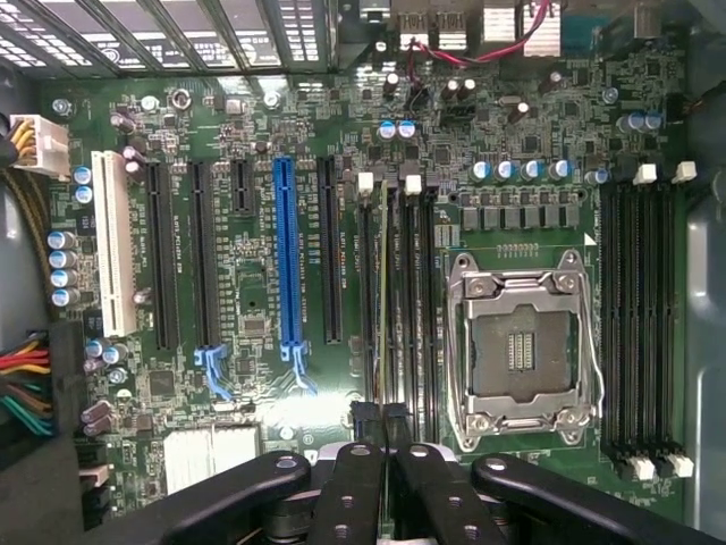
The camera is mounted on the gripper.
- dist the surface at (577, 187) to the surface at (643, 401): 11.7 centimetres
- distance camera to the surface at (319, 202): 22.0 centimetres
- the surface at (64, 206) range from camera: 21.6 centimetres
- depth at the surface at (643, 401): 23.3 centimetres
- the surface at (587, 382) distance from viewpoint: 23.3 centimetres
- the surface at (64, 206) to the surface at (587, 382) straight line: 27.9 centimetres
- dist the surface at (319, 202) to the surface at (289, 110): 4.8 centimetres
